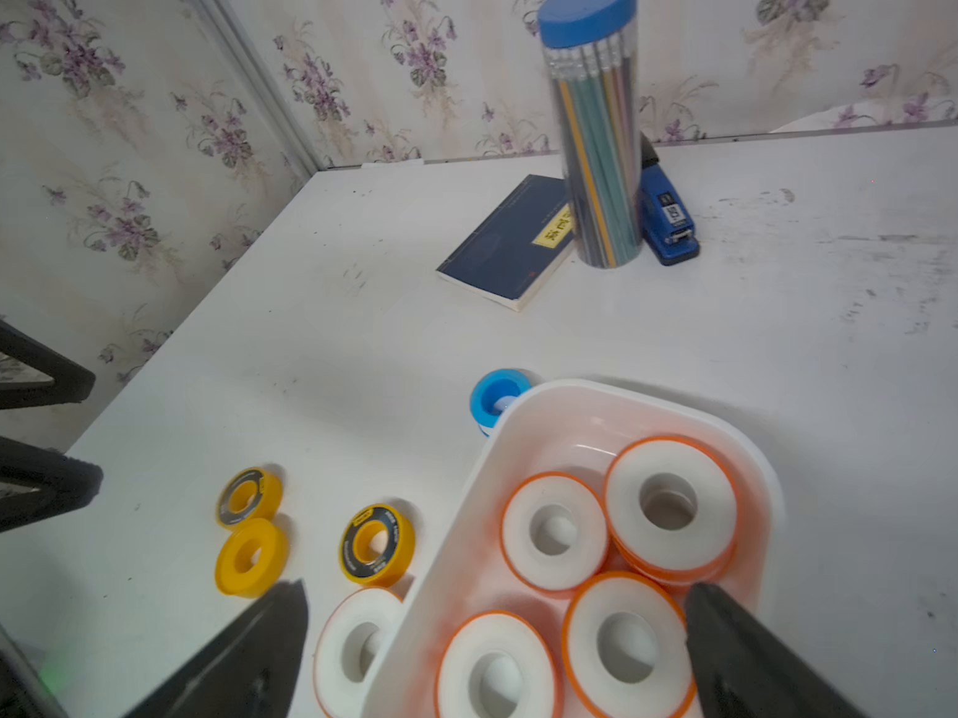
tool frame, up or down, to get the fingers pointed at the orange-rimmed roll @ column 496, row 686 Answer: down
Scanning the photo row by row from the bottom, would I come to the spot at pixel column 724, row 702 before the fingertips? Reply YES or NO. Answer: YES
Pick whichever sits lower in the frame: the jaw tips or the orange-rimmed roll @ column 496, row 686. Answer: the orange-rimmed roll @ column 496, row 686
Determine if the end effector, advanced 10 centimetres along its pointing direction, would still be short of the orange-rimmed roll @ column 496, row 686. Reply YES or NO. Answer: NO
